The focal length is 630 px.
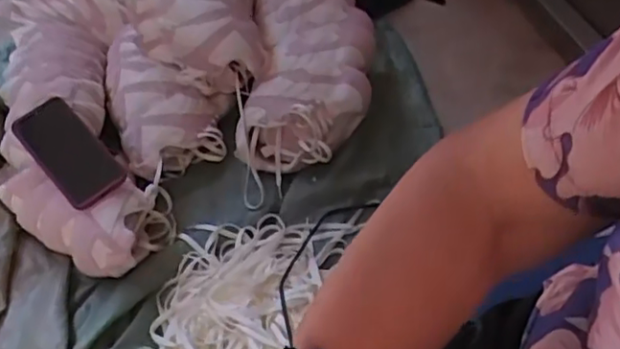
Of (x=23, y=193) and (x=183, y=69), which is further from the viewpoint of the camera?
(x=183, y=69)

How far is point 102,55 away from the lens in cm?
105.2

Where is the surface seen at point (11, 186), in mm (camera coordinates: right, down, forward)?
(-420, 17, 875)

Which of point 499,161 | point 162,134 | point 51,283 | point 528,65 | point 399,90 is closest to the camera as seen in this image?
point 499,161

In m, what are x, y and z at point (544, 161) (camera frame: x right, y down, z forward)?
(0.106, -0.006, 0.285)

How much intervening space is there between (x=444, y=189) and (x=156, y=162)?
0.689 metres

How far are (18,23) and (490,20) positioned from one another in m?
0.888

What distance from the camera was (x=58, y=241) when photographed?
861 mm

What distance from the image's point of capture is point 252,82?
1001 millimetres

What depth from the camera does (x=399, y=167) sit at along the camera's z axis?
1.007 m

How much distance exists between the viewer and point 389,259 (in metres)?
0.317

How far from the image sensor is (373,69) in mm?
1083

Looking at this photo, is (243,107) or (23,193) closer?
(23,193)

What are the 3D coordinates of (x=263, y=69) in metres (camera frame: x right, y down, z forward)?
(-0.075, -0.166, 0.982)

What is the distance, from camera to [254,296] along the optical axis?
0.812 metres

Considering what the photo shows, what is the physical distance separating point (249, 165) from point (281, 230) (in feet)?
0.360

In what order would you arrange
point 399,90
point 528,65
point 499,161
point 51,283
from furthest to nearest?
1. point 528,65
2. point 399,90
3. point 51,283
4. point 499,161

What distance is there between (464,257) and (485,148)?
0.187 feet

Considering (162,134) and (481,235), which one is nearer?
(481,235)

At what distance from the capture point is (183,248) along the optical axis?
2.977 feet

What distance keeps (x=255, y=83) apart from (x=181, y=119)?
132 mm

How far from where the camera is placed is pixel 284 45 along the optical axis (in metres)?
1.012

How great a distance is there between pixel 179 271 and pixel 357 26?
0.508 metres
